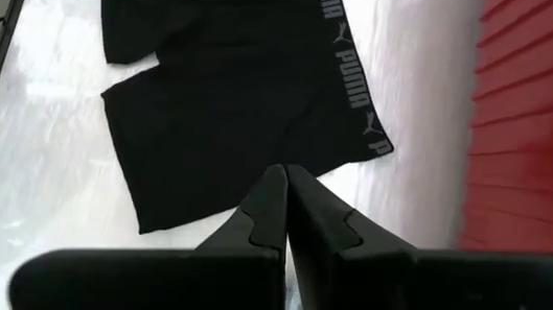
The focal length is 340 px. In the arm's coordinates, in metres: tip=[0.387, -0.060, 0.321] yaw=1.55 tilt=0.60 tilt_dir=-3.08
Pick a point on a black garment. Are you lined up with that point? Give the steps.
Black garment: pixel (251, 101)
Spot straight below the gripper: (274, 198)
Error right in the image ≈ -0.029 m
Error up in the image ≈ 0.125 m
Image right, in the arm's axes = (cos(yaw), sin(yaw)) = (cos(1.55), sin(1.55)) = (0.021, 1.000)
Image up, in the arm's axes = (-sin(yaw), cos(yaw)) = (-1.000, 0.021)
Move = error right * image right + error up * image up = -0.029 * (0.021, 1.000) + 0.125 * (-1.000, 0.021) = (-0.126, -0.026) m
New position = tip + move = (0.387, -0.060) + (-0.126, -0.026) = (0.261, -0.086) m
Length of the move = sqrt((-0.126)^2 + (-0.026)^2) = 0.129 m
Lined up (within 0.02 m)? 0.129 >= 0.02, so no
